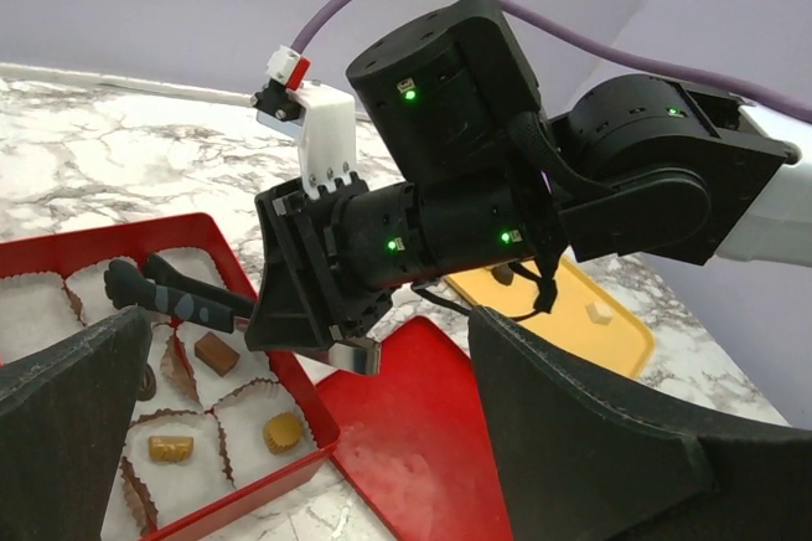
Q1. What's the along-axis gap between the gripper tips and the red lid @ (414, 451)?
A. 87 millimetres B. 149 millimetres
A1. A

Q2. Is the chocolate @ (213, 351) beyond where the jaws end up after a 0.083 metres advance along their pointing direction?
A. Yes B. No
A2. A

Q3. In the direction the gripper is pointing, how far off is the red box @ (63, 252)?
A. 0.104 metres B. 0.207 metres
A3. B

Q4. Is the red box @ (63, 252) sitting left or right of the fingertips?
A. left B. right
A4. A

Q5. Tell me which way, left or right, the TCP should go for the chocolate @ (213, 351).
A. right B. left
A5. B

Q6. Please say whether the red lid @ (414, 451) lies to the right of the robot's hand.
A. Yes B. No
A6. A

